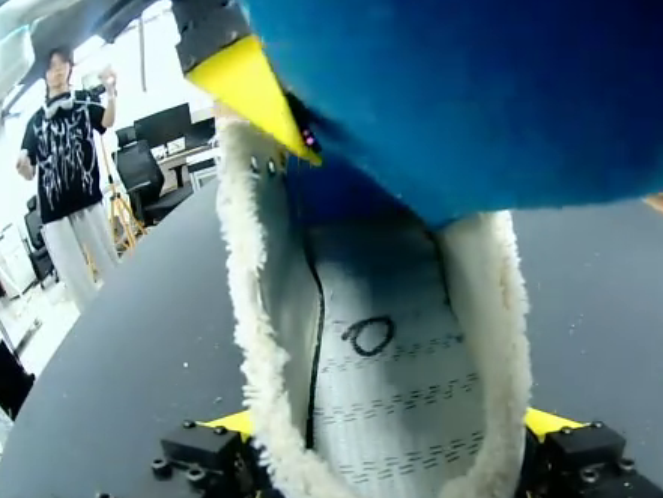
Depth to point (178, 432), please. Give it in feet.
Answer: 0.2
How far off is point (131, 224) from whoever took this picture? Give it in feet.
Answer: 7.4
I'd like the distance from the camera to point (582, 253). Give it in feet.
Answer: 0.6
Determine whether point (508, 437) is positioned at a distance of less than 0.3 ft from the camera. Reply YES or NO.
Answer: YES
How far apart are point (143, 175) and point (508, 437) in real space, point to point? Give it in feet.
Answer: 8.6
How far away from the viewer does point (134, 181) sit? Give it in feet.
Answer: 6.7
